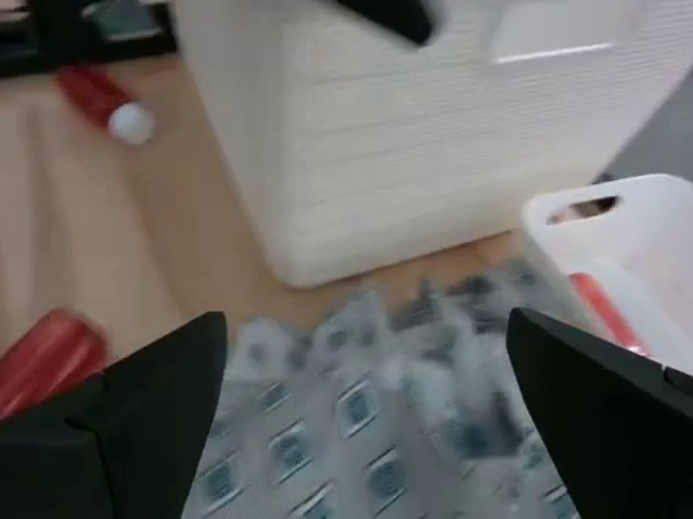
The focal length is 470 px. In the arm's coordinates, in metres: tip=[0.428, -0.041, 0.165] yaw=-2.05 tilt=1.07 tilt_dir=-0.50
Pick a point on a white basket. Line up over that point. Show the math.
White basket: at (455, 117)
Spot straight below the gripper: (355, 465)
Gap right in the picture ≈ 0.049 m
Gap up in the picture ≈ 0.147 m
Picture right, in the arm's axes = (cos(yaw), sin(yaw)) = (cos(-2.05), sin(-2.05)) = (-0.461, -0.887)
Picture up, in the arm's axes = (-sin(yaw), cos(yaw)) = (0.887, -0.461)
Move = gap right * picture right + gap up * picture up = 0.049 * (-0.461, -0.887) + 0.147 * (0.887, -0.461) = (0.108, -0.111) m
Target = tip + move = (0.428, -0.041) + (0.108, -0.111) = (0.536, -0.152) m
Distance to move = sqrt(0.108^2 + (-0.111)^2) = 0.155 m
Lined up before the move (within 0.02 m)? 0.155 >= 0.02, so no
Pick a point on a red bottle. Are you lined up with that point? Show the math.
Red bottle: at (32, 366)
Spot straight below the gripper: (355, 465)
Gap right in the picture ≈ -0.166 m
Gap up in the picture ≈ 0.059 m
Picture right, in the arm's axes = (cos(yaw), sin(yaw)) = (cos(-2.05), sin(-2.05)) = (-0.461, -0.887)
Picture up, in the arm's axes = (-sin(yaw), cos(yaw)) = (0.887, -0.461)
Move = gap right * picture right + gap up * picture up = -0.166 * (-0.461, -0.887) + 0.059 * (0.887, -0.461) = (0.129, 0.120) m
Target = tip + move = (0.428, -0.041) + (0.129, 0.120) = (0.557, 0.079) m
Distance to move = sqrt(0.129^2 + 0.120^2) = 0.176 m
Lined up (within 0.02 m)? 0.176 >= 0.02, so no
